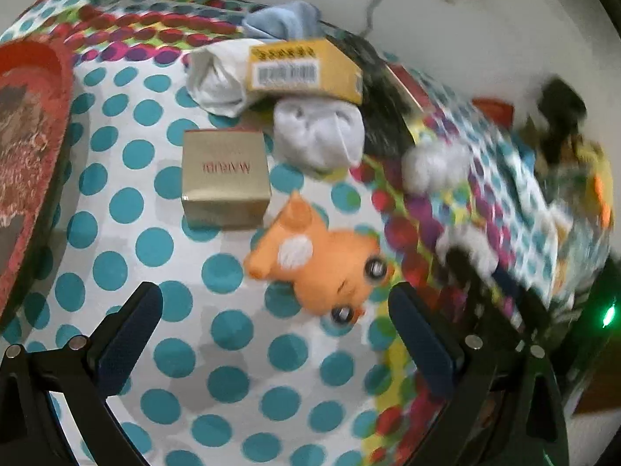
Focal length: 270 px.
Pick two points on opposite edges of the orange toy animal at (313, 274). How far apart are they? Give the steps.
Actual size ≈ 4.4 cm
Opposite edges: (298, 301), (341, 229)
Apparent size = sqrt((341 - 298)^2 + (301 - 229)^2) = 84 px
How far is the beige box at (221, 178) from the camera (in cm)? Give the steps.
Actual size ≈ 4.3 cm
Opposite edges: (182, 178), (269, 178)
Apparent size = 269 - 182 = 87 px
Distance = focal length * actual size / apparent size = 270 * 4.3 / 87 = 13.3 cm
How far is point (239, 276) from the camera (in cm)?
15.5
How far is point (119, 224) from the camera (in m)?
0.15
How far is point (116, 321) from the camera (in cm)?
7.2
